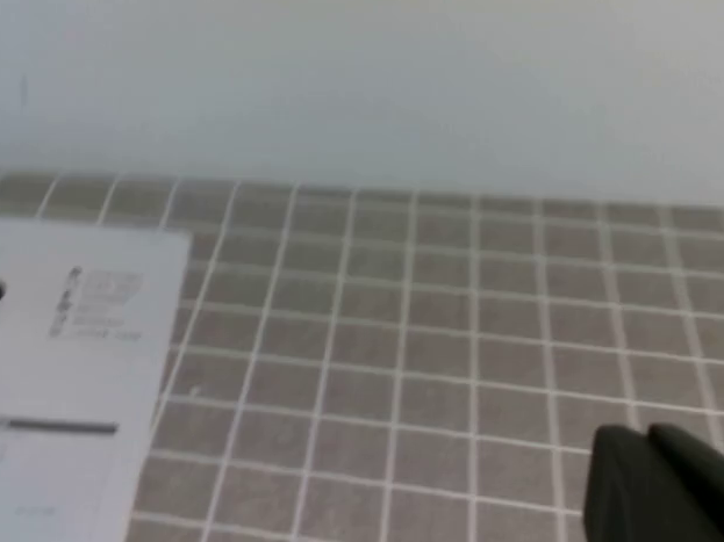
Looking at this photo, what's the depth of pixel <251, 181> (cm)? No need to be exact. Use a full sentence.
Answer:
The depth of pixel <251, 181> is 60 cm.
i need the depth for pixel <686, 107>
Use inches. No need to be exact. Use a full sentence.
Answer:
The z-distance from the camera to pixel <686, 107> is 20 in.
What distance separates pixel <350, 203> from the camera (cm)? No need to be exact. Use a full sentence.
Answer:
Pixel <350, 203> appears at a camera distance of 58 cm.
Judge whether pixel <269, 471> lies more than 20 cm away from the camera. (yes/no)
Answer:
yes
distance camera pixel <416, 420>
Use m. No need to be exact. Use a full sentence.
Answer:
The range from the camera to pixel <416, 420> is 0.44 m.
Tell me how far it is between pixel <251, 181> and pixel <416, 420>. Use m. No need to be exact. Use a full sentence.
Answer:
Pixel <251, 181> and pixel <416, 420> sit about 0.26 m from each other.
